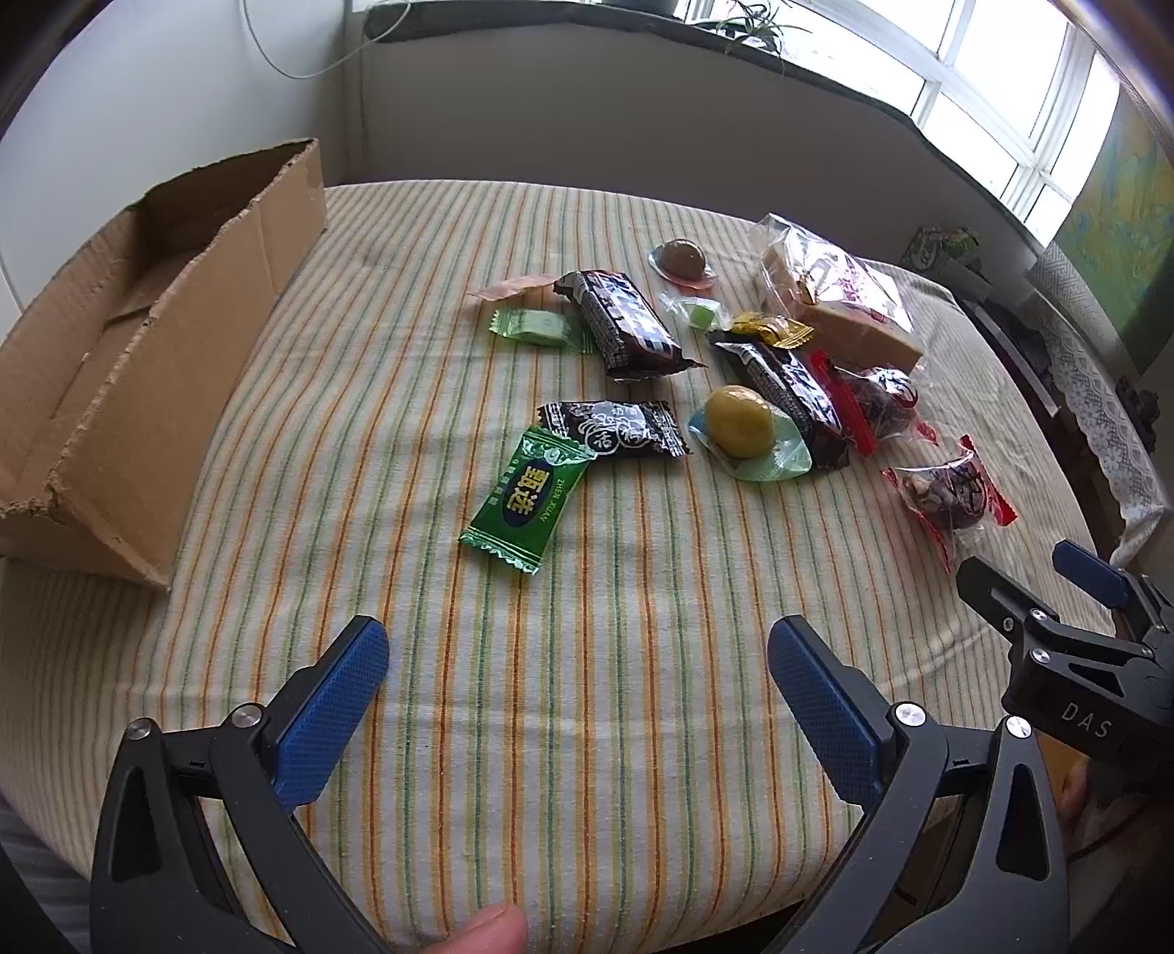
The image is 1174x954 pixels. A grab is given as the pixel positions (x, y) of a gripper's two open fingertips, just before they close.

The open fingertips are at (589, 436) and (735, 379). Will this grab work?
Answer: No

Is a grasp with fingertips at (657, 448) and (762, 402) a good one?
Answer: No

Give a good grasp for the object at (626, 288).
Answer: [[564, 347], [652, 298]]

